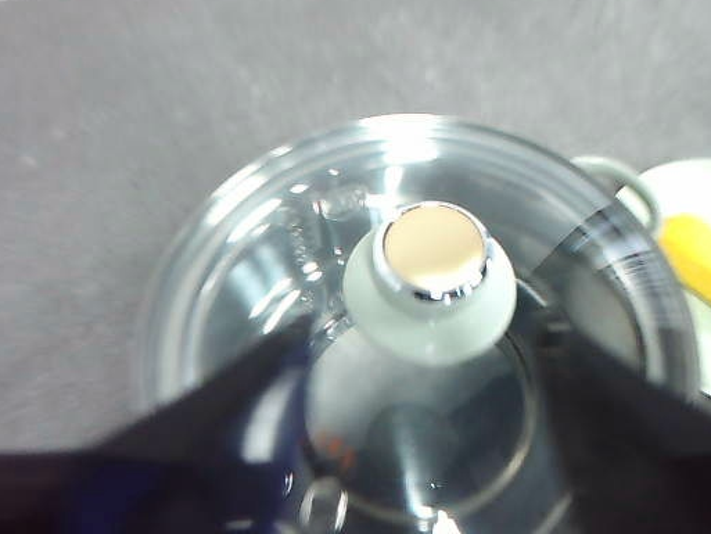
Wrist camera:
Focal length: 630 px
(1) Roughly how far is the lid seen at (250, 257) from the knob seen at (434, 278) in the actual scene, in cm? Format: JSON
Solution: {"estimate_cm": 13.0}
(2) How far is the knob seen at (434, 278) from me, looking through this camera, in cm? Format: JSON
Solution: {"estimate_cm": 23.2}
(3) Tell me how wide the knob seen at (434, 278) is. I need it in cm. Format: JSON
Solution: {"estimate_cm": 6.2}
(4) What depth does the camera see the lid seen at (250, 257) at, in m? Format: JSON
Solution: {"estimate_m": 0.323}
